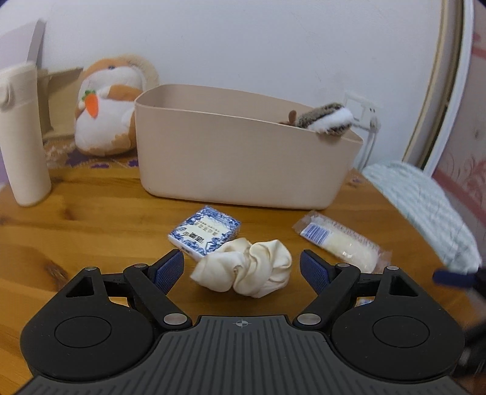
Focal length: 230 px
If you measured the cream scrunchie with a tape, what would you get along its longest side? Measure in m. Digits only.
0.076
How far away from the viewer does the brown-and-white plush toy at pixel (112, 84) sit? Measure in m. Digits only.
0.272
